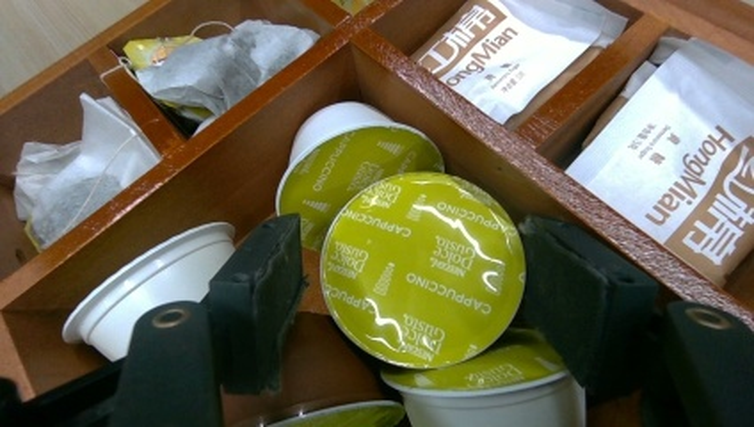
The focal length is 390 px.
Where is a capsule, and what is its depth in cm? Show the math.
Position in the image: (424, 269)
Edge pixels: (320, 269), (525, 269)
Apparent size = 525 - 320 = 205 px
Actual size ≈ 4.8 cm
Depth = focal length * actual size / apparent size = 390 * 4.8 / 205 = 9.1 cm
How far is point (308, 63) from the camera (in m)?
0.115
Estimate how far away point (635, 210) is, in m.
0.098
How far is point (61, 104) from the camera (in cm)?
13.1
